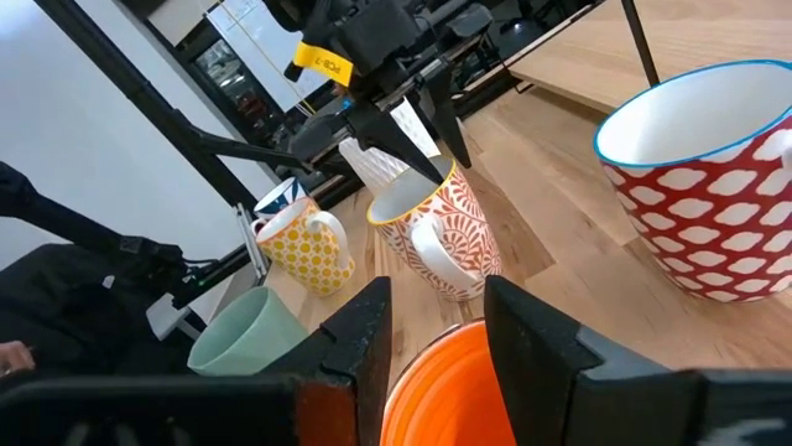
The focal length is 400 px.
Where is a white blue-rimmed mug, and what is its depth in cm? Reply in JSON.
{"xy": [694, 143], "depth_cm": 22.2}
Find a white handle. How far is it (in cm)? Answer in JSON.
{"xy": [427, 229], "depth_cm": 28.7}
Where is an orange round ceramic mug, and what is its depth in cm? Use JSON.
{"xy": [443, 408], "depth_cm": 17.9}
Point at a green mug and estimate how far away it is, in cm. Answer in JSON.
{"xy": [254, 332], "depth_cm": 31.8}
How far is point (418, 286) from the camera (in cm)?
40.6
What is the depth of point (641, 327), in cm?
23.9
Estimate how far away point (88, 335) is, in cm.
112.4
